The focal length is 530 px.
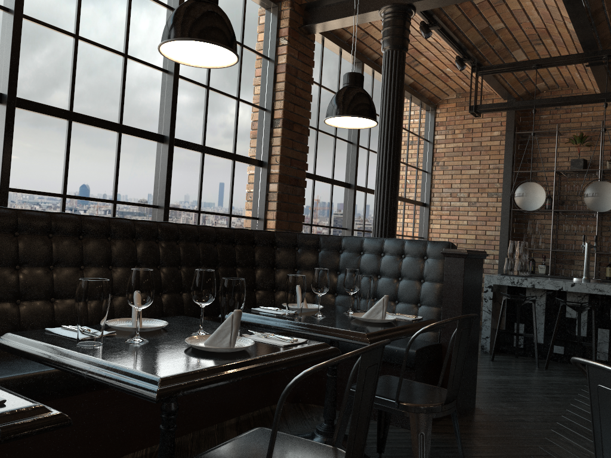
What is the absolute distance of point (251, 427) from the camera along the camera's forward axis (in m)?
3.17

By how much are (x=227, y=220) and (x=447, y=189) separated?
471 cm

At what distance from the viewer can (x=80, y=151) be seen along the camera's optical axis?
3.61 m

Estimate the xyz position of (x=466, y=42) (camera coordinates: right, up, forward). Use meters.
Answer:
(1.83, 2.11, 5.99)

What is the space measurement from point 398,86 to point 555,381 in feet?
10.0

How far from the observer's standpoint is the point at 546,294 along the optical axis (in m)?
5.91

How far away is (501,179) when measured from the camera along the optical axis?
26.1 ft

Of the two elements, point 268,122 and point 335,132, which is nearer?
point 268,122

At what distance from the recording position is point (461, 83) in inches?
314

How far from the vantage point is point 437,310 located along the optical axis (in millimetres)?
3730

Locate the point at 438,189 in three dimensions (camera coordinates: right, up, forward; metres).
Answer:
(2.14, 0.64, 8.50)

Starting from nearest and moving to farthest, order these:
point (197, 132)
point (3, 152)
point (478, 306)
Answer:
point (3, 152) → point (478, 306) → point (197, 132)

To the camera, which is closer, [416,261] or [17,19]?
[17,19]

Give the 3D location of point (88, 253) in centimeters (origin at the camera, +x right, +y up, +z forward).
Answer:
(-124, -14, 303)

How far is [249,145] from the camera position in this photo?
5.03 m

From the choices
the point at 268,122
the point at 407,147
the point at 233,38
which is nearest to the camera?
the point at 233,38

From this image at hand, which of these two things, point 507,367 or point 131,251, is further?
point 507,367

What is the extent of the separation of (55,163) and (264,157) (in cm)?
212

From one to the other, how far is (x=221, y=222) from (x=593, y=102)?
4.40 meters

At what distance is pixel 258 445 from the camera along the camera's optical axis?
5.63ft

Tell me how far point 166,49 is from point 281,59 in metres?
3.35

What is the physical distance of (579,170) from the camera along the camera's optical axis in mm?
7397

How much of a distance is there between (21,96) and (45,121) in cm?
20
